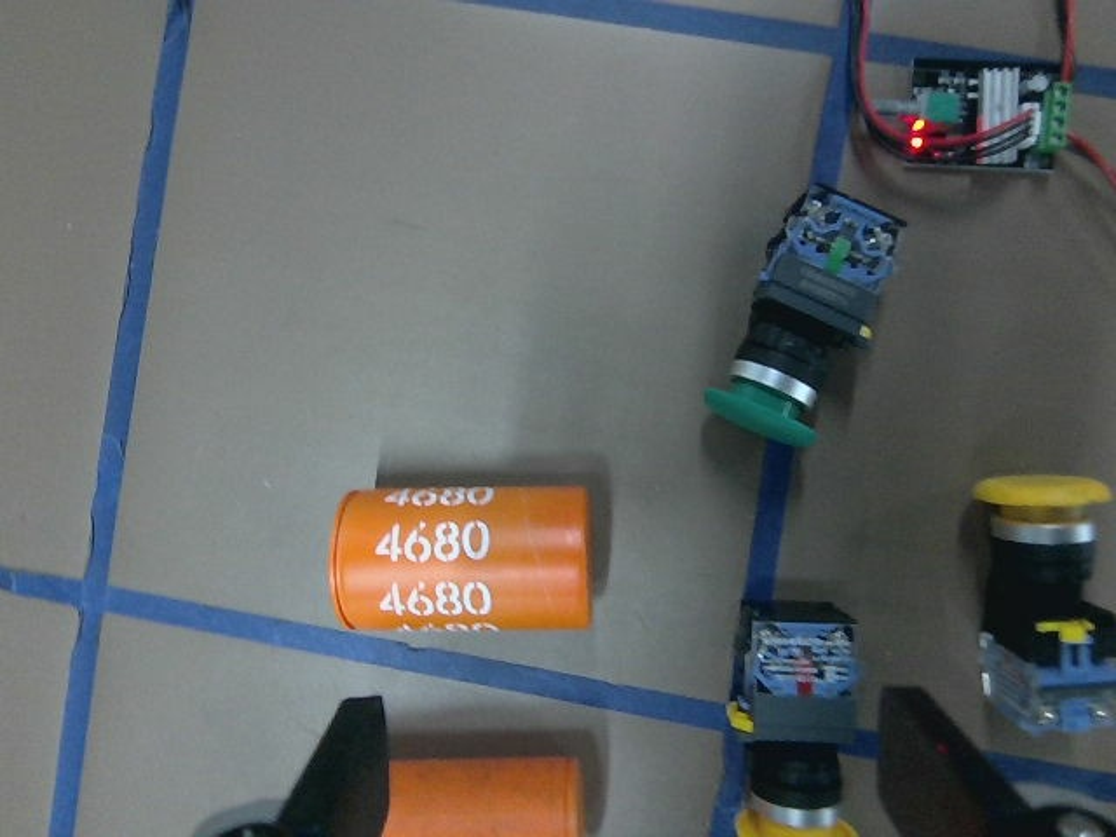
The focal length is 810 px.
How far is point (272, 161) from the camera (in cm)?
29.4
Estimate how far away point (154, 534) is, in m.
0.299
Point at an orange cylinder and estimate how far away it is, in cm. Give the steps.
Location: (482, 557)
Edges: (330, 558), (588, 558)
Size in the image = 588 - 330 = 258 px
True size ≈ 8.1 cm
Depth = focal length × true size / size in the image = 810 × 8.1 / 258 = 25.4 cm
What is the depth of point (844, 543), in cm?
28.5
